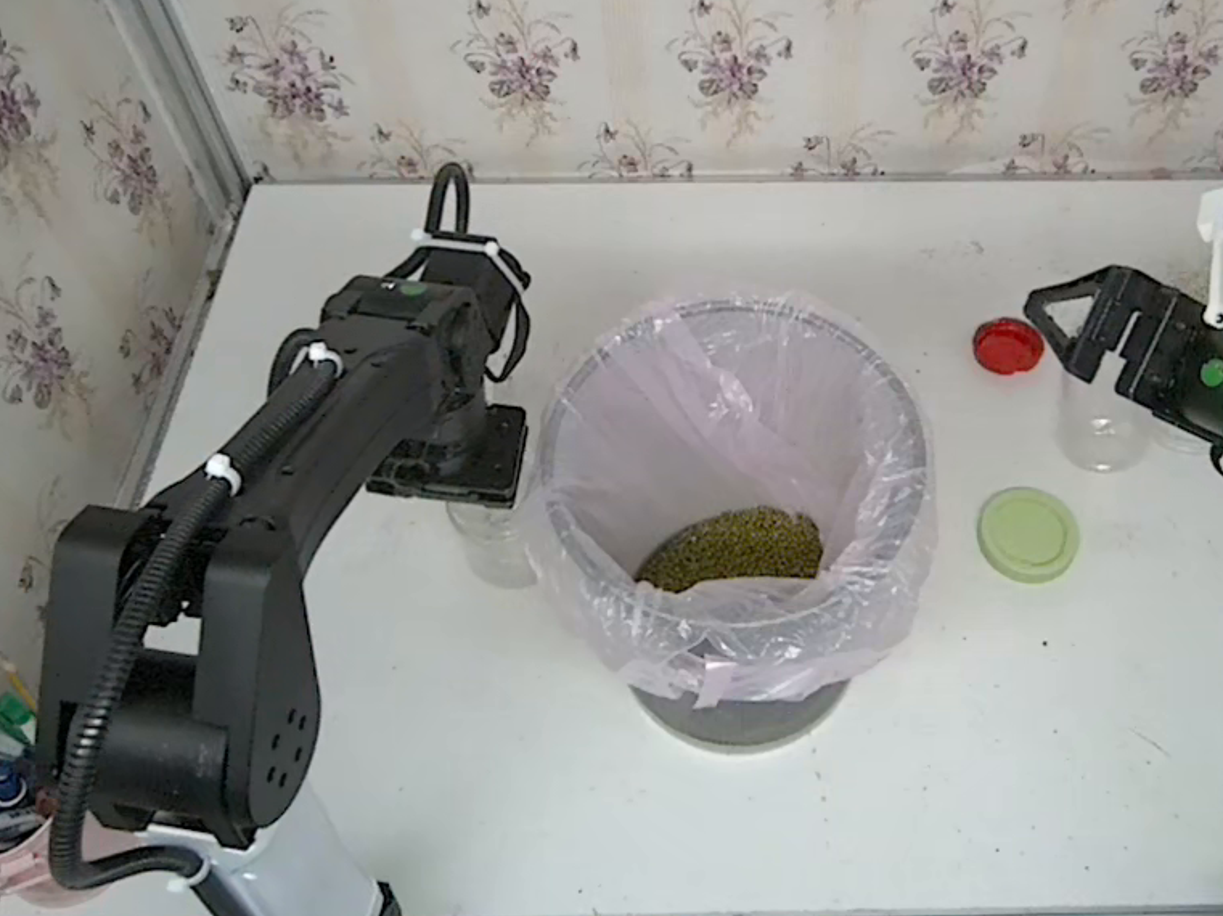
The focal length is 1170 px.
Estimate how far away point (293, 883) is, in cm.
56.5
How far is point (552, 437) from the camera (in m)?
0.732
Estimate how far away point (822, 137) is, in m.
1.248
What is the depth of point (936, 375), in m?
1.079
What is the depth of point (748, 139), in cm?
124.2
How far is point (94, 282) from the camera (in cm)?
101.0
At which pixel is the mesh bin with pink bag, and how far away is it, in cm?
(733, 513), 95.2 cm
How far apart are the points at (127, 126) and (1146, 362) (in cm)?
93.0
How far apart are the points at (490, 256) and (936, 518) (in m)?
0.324
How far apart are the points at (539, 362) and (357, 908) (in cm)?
32.4
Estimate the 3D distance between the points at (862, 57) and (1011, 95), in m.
0.164
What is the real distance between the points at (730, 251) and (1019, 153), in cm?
33.6
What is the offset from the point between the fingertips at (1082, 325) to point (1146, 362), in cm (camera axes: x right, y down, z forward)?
0.5, 1.7, -10.8
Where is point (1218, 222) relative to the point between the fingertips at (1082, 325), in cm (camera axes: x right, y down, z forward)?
5.7, -6.0, -7.4
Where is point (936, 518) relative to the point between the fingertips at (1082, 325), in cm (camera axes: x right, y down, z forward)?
-9.8, 11.4, -4.0
